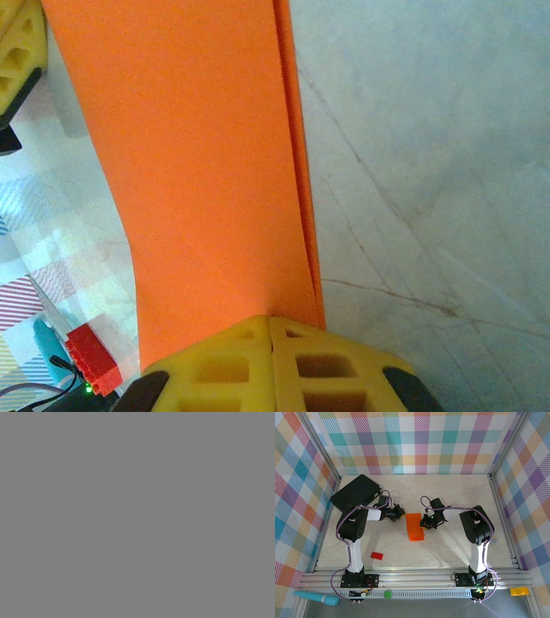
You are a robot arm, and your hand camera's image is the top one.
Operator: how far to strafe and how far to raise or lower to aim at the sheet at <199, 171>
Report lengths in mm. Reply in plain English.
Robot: Adjust 18 mm to the left and 46 mm up.
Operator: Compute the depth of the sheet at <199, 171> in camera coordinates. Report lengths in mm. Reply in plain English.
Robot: Looks like 76 mm.
